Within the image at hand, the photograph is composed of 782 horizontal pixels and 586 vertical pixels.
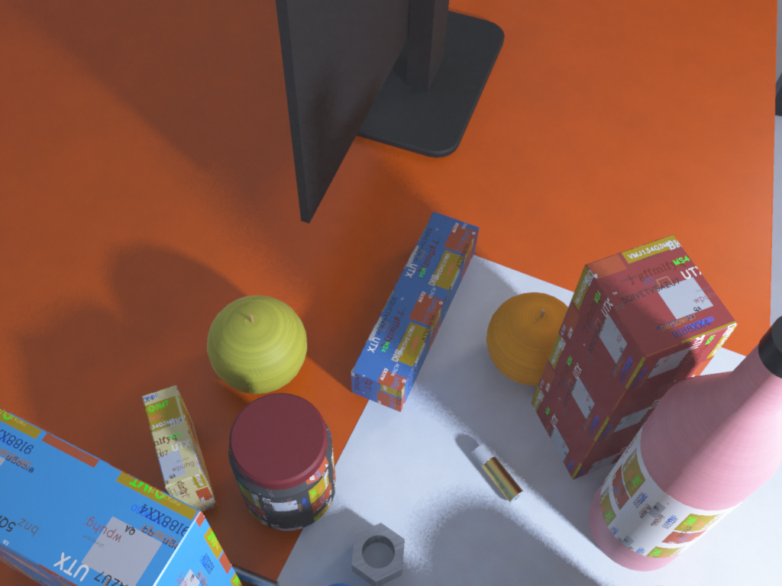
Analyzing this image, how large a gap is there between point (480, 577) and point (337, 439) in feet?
0.53

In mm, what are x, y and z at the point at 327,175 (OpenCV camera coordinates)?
(-56, -104, 731)

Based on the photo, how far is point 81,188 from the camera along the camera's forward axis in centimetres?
83.1

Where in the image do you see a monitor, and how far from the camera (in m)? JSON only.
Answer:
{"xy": [356, 66], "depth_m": 0.713}

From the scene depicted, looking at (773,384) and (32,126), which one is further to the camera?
(32,126)

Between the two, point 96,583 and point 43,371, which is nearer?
point 96,583

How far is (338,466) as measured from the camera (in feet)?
2.23

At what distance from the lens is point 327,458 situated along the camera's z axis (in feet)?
1.94

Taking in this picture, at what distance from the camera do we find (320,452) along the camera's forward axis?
22.64 inches

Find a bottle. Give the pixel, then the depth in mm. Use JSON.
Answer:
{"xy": [693, 461], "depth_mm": 481}

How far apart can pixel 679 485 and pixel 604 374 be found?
0.295ft

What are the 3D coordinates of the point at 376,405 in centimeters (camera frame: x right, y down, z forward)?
(-1.3, 9.7, 71.0)

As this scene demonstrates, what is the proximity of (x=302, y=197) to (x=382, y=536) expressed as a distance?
283mm

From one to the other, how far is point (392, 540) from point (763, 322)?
40.2 centimetres

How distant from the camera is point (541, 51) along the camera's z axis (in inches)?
37.56

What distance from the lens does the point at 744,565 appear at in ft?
2.11

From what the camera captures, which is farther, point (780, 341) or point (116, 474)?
point (116, 474)

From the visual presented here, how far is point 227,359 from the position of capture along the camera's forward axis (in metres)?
0.66

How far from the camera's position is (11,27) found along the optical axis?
95.7cm
